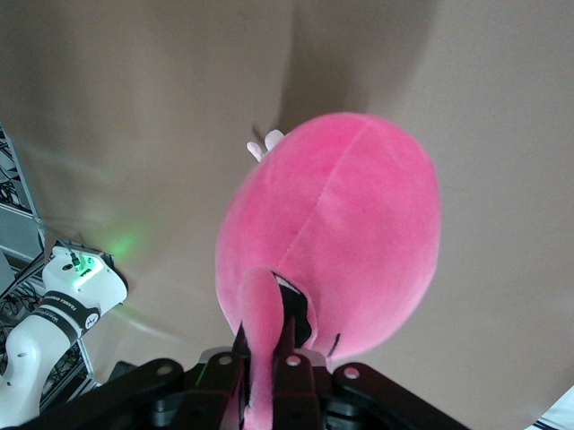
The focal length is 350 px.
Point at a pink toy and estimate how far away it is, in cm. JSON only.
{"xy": [335, 215], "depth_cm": 20.1}
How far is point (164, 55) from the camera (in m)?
0.509
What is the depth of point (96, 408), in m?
0.092
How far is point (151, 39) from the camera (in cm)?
50.2
